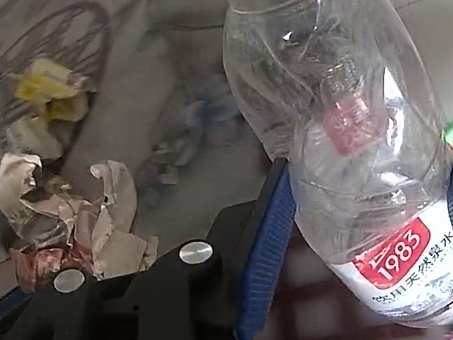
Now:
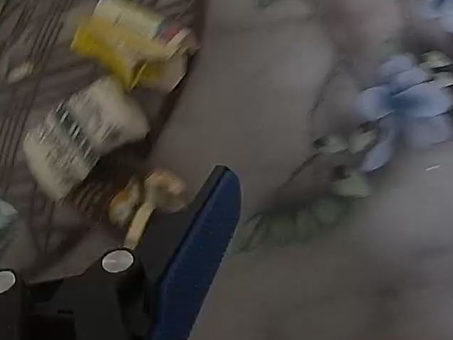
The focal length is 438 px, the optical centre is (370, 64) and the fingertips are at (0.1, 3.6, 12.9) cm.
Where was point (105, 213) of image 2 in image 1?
[35, 221]
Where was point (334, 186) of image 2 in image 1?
[159, 179]
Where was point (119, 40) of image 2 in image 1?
[42, 87]
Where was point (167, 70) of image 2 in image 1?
[76, 105]
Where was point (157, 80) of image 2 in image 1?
[69, 114]
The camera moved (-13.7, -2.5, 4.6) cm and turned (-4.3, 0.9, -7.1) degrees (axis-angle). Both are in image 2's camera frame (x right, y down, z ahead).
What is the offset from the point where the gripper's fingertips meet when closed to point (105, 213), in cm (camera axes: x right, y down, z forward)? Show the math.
Match in image 1: (35, 221)
Lens distortion: too large to triangulate
Estimated depth: about 20.8 cm
Right of the camera: about -15.3 cm
Down from the camera: about 8.5 cm
From the fingertips = (right, down, depth) - fingertips = (-15.3, 8.5, 20.8) - (0.1, 3.6, 12.9) = (-15.4, 4.9, 7.9) cm
If I closed now, would that point be between the fingertips? no
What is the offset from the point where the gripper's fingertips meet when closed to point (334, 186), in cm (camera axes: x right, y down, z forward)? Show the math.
Match in image 1: (159, 179)
Lens distortion: too large to triangulate
Estimated depth: about 22.4 cm
Right of the camera: about -1.9 cm
Down from the camera: about 6.4 cm
From the fingertips = (right, down, depth) - fingertips = (-1.9, 6.4, 22.4) - (0.1, 3.6, 12.9) = (-2.0, 2.8, 9.5) cm
If I closed now, would that point be between the fingertips? no
